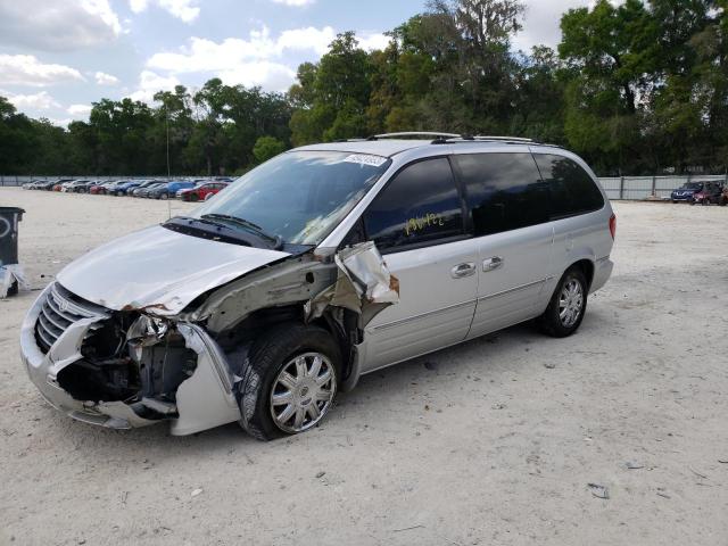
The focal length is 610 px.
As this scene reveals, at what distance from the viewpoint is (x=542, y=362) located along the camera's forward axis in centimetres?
516

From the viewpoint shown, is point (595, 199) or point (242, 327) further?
point (595, 199)

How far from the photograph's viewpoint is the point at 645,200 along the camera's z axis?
123ft

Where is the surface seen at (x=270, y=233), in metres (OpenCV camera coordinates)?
(-0.61, -0.25, 3.92)

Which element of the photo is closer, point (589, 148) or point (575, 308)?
point (575, 308)

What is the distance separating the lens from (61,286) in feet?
12.4

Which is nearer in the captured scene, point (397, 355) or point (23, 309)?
point (397, 355)

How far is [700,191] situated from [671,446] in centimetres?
3116

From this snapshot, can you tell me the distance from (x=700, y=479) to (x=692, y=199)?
31843 millimetres

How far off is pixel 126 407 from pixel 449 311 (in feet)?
7.57

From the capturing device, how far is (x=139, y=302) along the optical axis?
127 inches

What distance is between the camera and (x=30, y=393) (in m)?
4.33

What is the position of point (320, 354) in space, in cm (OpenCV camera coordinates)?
(-27, 50, 371)

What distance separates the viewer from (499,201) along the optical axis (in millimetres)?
4863

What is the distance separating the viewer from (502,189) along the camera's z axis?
4.91m

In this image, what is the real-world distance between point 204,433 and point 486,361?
249 centimetres

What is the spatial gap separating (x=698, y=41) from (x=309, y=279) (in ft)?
141

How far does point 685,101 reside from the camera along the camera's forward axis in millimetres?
39969

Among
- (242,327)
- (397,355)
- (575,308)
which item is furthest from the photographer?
(575,308)

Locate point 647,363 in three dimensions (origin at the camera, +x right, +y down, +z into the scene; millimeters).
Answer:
(2421, 771, 5172)

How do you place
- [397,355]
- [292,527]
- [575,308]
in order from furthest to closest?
[575,308] > [397,355] > [292,527]

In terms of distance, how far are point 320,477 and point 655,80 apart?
48.1 m

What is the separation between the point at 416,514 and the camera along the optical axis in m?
2.97
